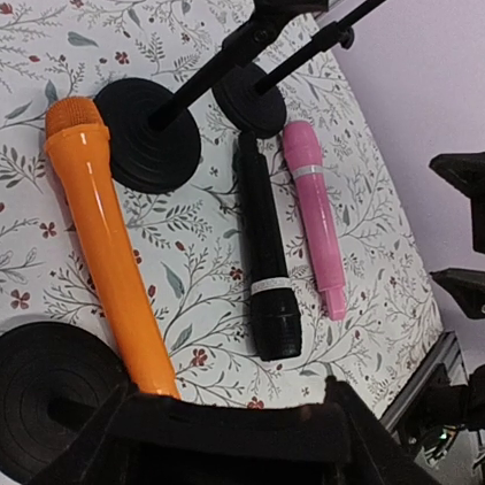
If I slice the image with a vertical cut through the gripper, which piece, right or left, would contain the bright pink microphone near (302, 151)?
right
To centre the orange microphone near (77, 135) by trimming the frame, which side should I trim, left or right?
right
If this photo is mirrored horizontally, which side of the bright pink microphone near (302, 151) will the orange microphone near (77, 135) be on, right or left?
right
